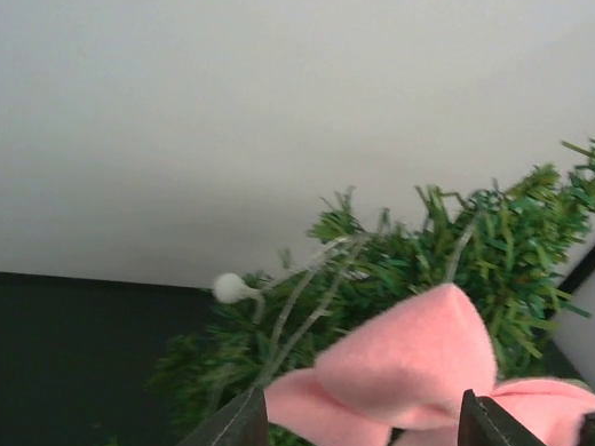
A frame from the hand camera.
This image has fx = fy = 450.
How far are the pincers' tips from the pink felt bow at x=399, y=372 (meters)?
0.022

